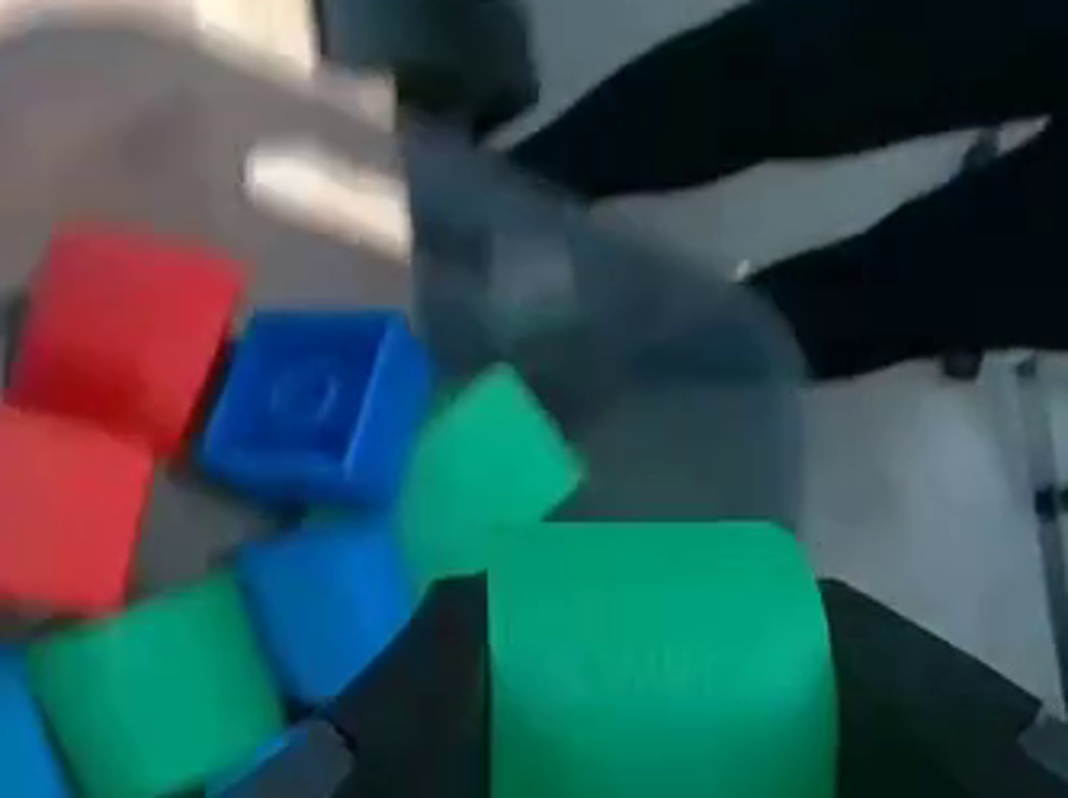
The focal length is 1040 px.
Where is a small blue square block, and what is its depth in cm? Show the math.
Location: (325, 392)
Edge pixels: (218, 401), (423, 410)
Span in pixels = √((423 − 218)² + (410 − 401)²) = 205 px
Physical span ≈ 3.7 cm
Depth = focal length × physical span ÷ span in pixels = 1040 × 3.7 ÷ 205 = 18.8 cm
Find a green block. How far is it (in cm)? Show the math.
Location: (152, 687)
Edge pixels: (57, 736), (261, 660)
Span in pixels = √((261 − 57)² + (736 − 660)²) = 218 px
Physical span ≈ 3.5 cm
Depth = focal length × physical span ÷ span in pixels = 1040 × 3.5 ÷ 218 = 16.7 cm
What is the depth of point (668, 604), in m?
0.09
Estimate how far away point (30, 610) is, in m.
0.17
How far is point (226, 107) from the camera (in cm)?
14.3
